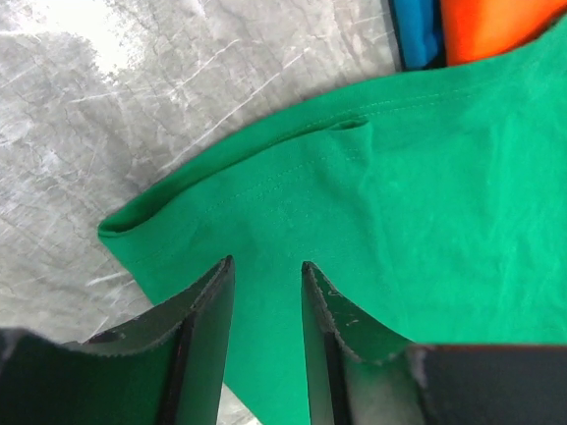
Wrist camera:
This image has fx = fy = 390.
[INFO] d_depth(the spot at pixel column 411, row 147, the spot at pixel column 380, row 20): 30 millimetres
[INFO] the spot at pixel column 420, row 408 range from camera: 32 millimetres
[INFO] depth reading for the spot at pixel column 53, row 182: 147 millimetres
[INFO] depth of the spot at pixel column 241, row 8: 161 millimetres
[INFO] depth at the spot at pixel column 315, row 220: 207 millimetres
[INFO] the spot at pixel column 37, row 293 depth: 157 millimetres
